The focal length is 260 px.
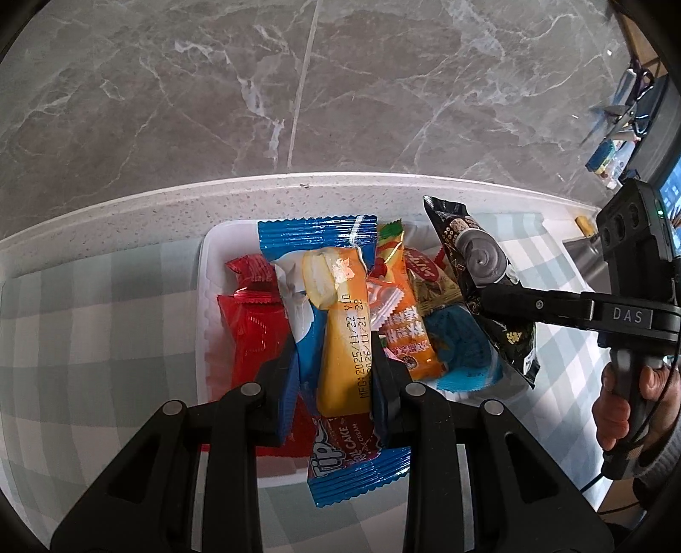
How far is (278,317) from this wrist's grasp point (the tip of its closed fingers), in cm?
4.3

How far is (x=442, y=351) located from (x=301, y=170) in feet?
0.613

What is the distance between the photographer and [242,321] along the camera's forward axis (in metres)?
0.152

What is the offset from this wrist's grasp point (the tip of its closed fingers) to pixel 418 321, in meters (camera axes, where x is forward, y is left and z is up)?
(0.045, -0.060, 0.001)

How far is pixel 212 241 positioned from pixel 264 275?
6.0 cm

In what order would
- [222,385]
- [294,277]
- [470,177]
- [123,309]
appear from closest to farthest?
1. [294,277]
2. [222,385]
3. [123,309]
4. [470,177]

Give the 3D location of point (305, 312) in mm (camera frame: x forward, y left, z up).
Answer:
(104, 11, -15)

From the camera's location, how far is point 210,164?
0.178m

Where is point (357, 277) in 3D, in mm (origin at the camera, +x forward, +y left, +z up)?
(108, -10, -2)

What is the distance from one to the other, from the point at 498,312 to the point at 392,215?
17.4 centimetres

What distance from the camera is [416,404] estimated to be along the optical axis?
0.071 metres

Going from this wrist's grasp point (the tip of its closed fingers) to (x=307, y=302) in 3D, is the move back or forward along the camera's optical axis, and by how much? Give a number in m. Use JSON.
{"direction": "back", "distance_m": 0.026}

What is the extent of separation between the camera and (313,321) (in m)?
0.103

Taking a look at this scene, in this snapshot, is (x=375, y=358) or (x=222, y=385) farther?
(x=222, y=385)

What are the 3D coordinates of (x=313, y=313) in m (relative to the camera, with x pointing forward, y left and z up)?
(0.103, 0.007, -0.016)

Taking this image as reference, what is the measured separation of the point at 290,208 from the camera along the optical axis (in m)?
0.229

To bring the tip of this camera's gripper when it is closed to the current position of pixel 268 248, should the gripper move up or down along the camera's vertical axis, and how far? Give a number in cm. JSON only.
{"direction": "up", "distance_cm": 4.7}

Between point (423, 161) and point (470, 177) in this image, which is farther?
point (470, 177)

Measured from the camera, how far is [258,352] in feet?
0.462

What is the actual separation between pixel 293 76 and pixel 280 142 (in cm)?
5.6

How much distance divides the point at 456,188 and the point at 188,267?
0.297 m

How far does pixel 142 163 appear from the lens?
0.149m

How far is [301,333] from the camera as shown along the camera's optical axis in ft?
0.339

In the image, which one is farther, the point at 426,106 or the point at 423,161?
the point at 423,161

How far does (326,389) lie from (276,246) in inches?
2.62

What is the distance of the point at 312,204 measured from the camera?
233 millimetres

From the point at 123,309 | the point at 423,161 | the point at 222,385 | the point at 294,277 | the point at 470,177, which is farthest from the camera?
the point at 470,177
